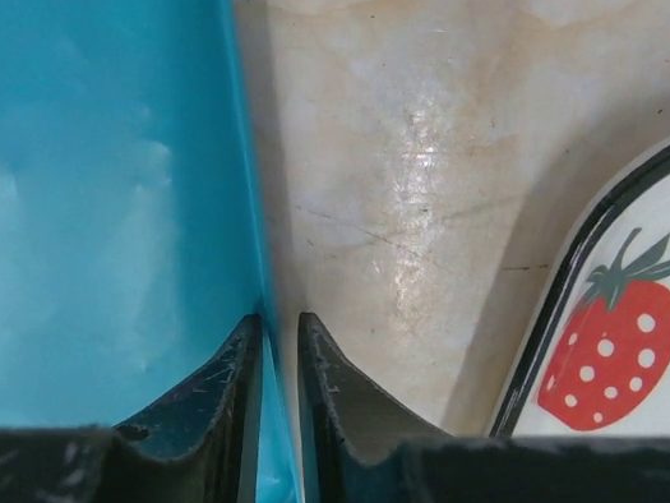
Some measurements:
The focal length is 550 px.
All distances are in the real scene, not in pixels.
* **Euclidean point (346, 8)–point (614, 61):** 7 cm.
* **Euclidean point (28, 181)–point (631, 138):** 15 cm.
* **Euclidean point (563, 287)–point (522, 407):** 4 cm.
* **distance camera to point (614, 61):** 13 cm.
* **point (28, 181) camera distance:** 13 cm.
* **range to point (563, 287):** 14 cm.
